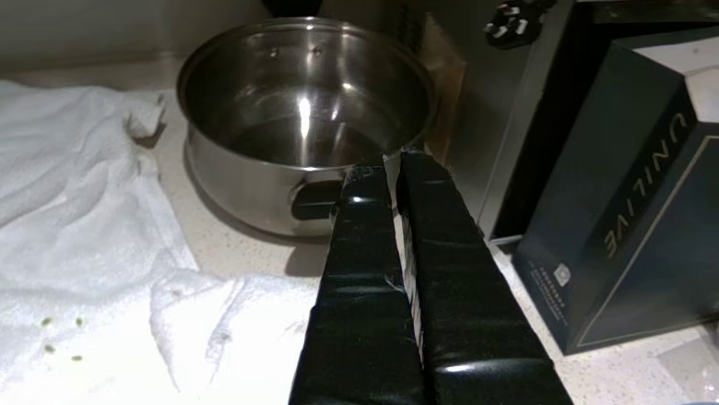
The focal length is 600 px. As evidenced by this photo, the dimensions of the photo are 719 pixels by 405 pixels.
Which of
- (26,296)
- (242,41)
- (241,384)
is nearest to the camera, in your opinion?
(241,384)

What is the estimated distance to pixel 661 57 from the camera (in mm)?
346

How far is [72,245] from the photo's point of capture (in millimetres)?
525

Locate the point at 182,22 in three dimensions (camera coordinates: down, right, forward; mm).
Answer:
(-210, -206, 694)

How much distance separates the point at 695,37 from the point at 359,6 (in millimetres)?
428

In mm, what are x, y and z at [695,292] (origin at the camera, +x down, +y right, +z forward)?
(72, 268, 476)

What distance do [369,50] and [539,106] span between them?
0.26 meters

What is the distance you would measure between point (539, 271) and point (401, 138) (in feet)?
0.56

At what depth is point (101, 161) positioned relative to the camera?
57.9cm

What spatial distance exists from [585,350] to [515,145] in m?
0.19

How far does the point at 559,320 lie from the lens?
500 mm

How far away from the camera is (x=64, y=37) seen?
2.225ft

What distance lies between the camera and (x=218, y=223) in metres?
0.55

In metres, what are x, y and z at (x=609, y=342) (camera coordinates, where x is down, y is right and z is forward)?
(0.119, 0.214, 0.512)

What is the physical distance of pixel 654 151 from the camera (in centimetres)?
35.7

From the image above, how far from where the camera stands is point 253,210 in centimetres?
53.1

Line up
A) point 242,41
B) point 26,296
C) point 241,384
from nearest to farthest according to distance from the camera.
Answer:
point 241,384 < point 26,296 < point 242,41

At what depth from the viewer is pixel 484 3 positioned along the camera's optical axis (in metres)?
0.46

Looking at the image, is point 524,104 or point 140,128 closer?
point 524,104

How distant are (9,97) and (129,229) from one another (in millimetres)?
227

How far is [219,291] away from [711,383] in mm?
412

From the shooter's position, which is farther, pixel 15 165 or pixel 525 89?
pixel 15 165

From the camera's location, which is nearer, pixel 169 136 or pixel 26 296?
pixel 26 296
